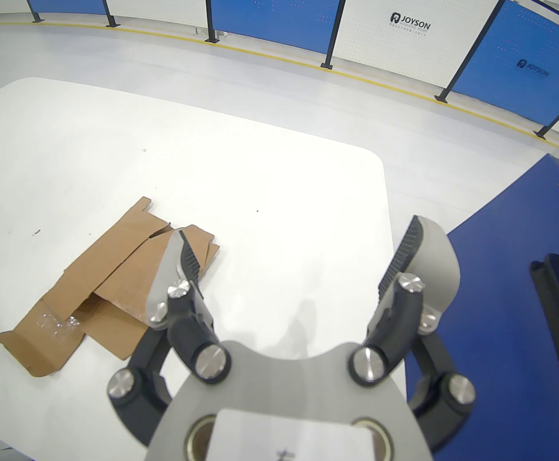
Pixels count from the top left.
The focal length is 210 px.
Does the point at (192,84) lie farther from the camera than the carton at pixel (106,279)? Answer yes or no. Yes.
